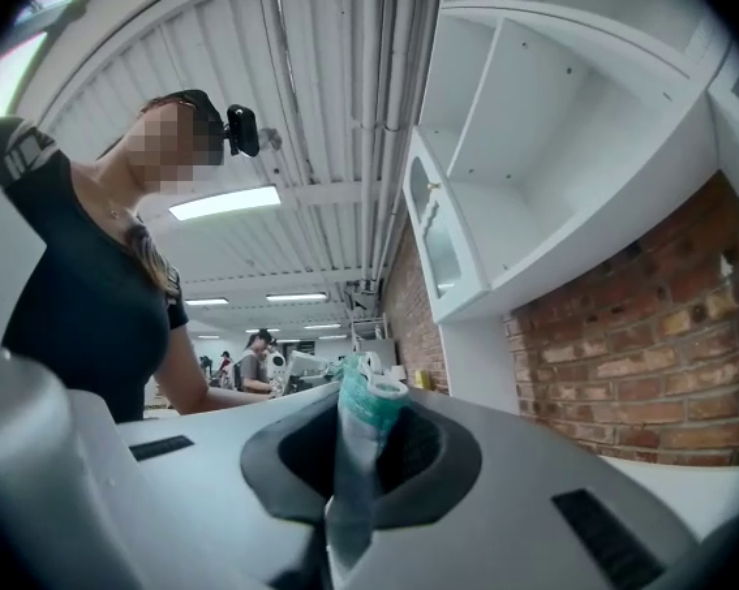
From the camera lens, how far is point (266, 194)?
138.3cm

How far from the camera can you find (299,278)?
3545 millimetres

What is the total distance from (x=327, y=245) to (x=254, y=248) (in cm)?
110.6

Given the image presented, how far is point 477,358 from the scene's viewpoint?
0.577 meters

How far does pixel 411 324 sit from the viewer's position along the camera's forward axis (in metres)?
2.128

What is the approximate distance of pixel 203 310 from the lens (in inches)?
151.34

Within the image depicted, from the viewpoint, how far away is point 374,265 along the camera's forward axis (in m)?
3.022

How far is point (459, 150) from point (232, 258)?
3.382 meters

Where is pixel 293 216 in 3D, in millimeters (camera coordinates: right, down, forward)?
(-920, -945, 2188)

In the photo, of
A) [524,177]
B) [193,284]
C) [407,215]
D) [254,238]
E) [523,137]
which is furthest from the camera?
[193,284]

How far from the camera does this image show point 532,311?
0.548 m

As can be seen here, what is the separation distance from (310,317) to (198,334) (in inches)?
116.99

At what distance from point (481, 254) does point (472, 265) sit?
0.033 m

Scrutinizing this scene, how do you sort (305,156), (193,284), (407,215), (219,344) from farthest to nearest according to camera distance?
1. (219,344)
2. (193,284)
3. (407,215)
4. (305,156)

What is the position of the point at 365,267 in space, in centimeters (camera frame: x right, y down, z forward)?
(-6.4, -44.6, 316.2)

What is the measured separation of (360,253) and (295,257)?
1.079m

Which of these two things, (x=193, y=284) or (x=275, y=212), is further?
(x=193, y=284)

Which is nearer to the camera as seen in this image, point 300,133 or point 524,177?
point 524,177

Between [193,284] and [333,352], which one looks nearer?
[193,284]

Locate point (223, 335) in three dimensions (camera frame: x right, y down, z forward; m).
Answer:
(-3.820, 1.098, 4.425)

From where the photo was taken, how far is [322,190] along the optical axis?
1.842 meters

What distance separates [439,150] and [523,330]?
0.671 m

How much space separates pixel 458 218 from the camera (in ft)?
1.346
